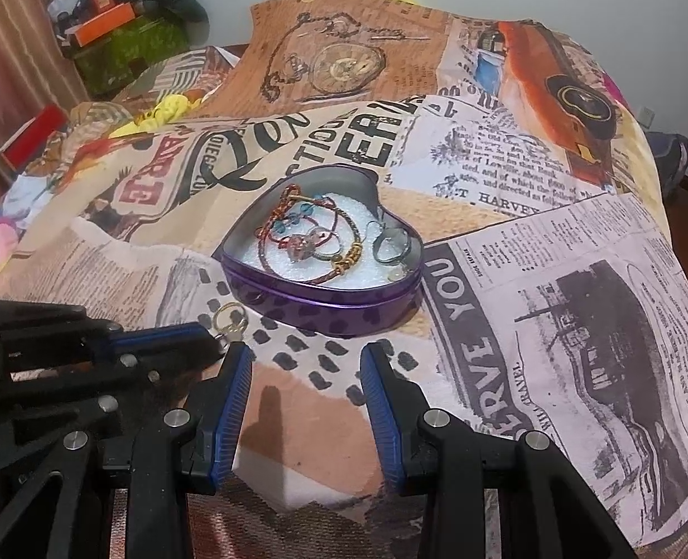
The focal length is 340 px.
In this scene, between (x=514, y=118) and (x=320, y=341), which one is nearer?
(x=320, y=341)

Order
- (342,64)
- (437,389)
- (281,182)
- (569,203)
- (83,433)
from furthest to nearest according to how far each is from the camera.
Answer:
(342,64), (569,203), (281,182), (437,389), (83,433)

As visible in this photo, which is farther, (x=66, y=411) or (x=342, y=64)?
(x=342, y=64)

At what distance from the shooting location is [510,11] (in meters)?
0.903

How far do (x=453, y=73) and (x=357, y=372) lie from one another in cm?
45.9

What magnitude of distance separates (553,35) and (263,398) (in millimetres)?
806

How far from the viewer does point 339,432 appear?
135mm

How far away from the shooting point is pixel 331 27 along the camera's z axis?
498mm

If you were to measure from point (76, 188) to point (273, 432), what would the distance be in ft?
1.129

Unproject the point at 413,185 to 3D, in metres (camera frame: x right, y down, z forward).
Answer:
(0.051, -0.067, 0.241)

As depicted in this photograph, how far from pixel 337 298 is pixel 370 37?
0.551 meters

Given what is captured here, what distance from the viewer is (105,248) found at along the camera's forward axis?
0.223m

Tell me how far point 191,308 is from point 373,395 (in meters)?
0.119

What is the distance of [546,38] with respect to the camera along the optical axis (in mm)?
483

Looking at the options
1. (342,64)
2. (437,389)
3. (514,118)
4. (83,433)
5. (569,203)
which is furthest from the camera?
(342,64)

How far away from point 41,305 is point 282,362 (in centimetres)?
13.2

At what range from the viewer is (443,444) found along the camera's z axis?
72 millimetres

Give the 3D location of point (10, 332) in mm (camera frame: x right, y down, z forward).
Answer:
(-143, 25, 96)

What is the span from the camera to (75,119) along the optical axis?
28.17 inches

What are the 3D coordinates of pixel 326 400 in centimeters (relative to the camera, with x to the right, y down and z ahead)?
(-0.7, 5.3, 14.6)

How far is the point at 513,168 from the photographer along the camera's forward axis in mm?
242

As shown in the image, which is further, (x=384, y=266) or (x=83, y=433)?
(x=384, y=266)

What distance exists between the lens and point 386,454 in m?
0.080
